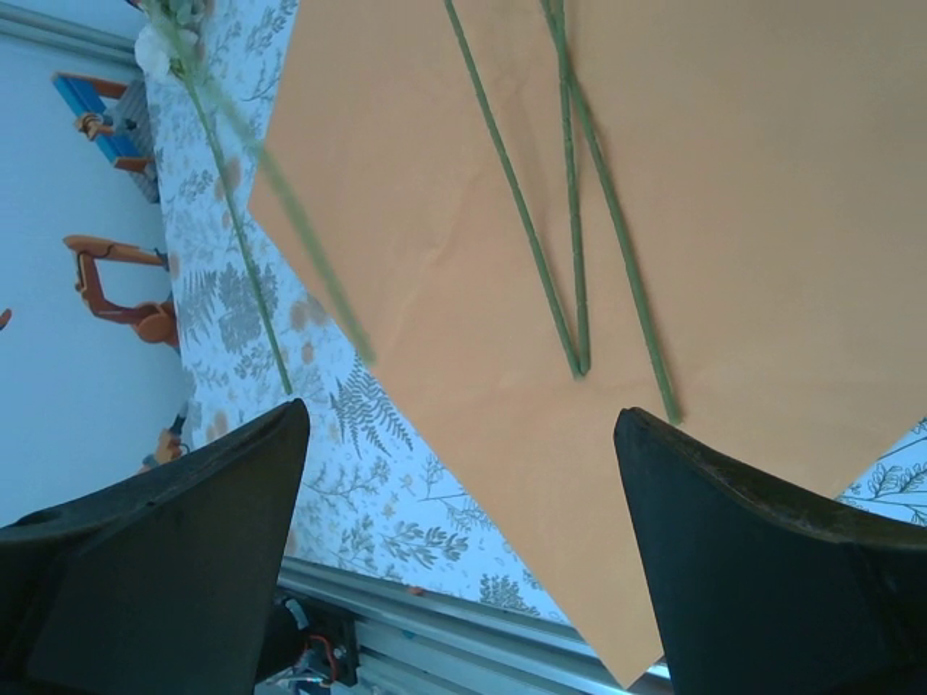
From the wrist camera view, is the thin green stem at pixel (516, 196) on the gripper's left side? Reply YES or NO.
NO.
How far from the tips of my gripper is the paper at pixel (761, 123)? Round it.
~22 centimetres.
How far forward, along the gripper's axis, is the thin green stem at pixel (516, 196) from the tips of the jaws? Round it.
~22 centimetres.
